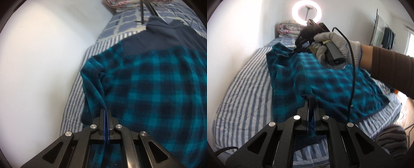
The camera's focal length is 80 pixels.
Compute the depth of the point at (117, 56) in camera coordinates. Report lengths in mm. 237 mm
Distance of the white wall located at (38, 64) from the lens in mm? 234 mm
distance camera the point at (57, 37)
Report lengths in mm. 271 mm
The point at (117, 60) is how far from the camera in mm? 231 mm
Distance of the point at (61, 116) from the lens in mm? 329 mm
